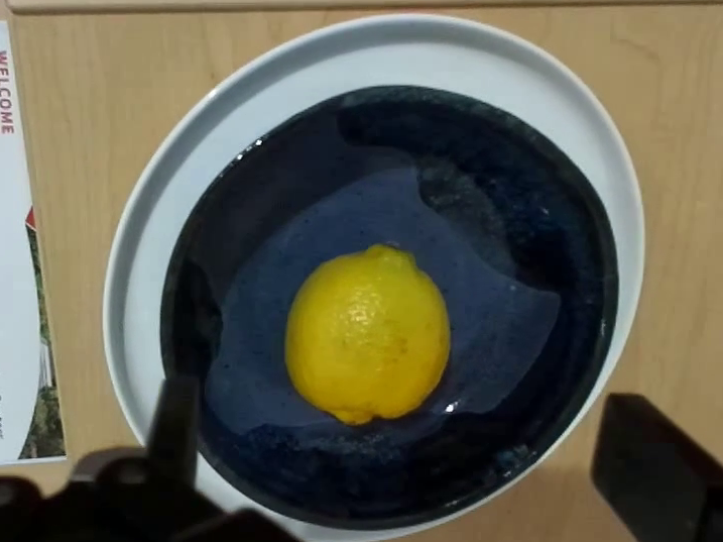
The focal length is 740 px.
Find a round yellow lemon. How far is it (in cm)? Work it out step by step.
Pixel: (367, 334)
Opposite edges: (285, 349), (448, 320)
Size in pixels = √((448 − 285)² + (349 − 320)²) = 166 px
Real size ≈ 6.8 cm
Distance from the camera = focal length × real size / size in pixels = 740 × 6.8 / 166 = 30.3 cm
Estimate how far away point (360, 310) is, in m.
0.294
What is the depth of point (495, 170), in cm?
30.6
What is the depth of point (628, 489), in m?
0.149
